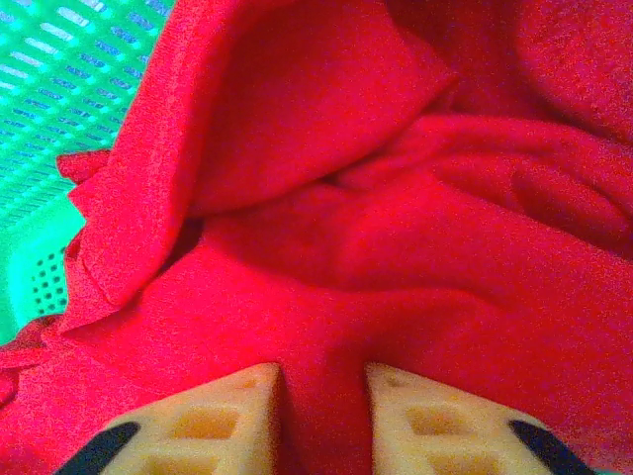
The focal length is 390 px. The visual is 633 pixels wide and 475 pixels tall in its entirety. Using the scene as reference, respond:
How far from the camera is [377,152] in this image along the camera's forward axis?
100mm

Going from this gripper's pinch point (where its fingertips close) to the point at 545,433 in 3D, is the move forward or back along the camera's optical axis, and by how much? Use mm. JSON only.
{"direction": "back", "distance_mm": 33}

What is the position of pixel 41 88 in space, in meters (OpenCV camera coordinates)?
(-0.093, -0.048, 0.127)

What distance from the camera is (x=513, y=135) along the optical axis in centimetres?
9.8

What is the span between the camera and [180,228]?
0.10 m

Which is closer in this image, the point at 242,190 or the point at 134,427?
the point at 134,427

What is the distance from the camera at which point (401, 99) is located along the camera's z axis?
0.306 feet

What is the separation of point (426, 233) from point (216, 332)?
0.179 feet

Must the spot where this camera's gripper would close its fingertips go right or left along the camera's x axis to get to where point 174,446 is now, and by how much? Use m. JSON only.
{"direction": "left", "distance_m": 0.022}

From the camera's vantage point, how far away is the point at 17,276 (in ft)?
0.74

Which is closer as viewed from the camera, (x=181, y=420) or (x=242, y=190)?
(x=181, y=420)

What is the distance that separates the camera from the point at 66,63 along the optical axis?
0.394 feet

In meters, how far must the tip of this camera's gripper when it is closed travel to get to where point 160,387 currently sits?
0.04

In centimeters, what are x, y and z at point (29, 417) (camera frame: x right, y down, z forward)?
(-9.7, 6.1, 12.7)

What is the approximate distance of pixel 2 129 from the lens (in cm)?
14.1

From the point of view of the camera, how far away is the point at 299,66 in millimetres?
87

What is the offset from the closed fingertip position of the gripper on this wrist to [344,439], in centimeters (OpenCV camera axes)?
(0.5, 0.7, -1.4)

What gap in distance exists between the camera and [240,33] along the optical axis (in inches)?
3.01

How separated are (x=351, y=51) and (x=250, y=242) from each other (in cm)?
5.1

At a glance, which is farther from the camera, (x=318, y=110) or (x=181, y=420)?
(x=318, y=110)

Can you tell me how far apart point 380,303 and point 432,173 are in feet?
0.12

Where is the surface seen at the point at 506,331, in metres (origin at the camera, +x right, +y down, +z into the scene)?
(0.042, 0.022, 0.088)

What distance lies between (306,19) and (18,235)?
0.733 feet

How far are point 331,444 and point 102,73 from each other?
0.432 ft
